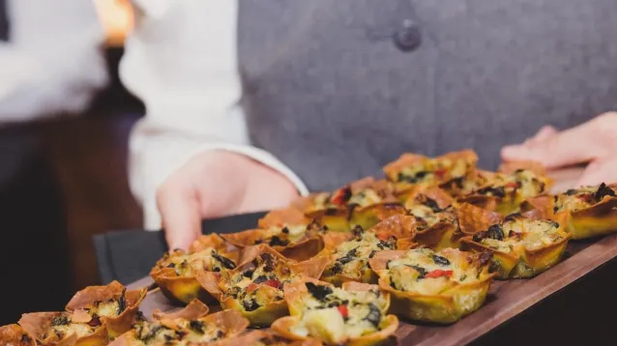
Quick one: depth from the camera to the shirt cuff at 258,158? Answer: 80.4 cm
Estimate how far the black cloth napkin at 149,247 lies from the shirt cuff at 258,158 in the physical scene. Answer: 12.9 cm
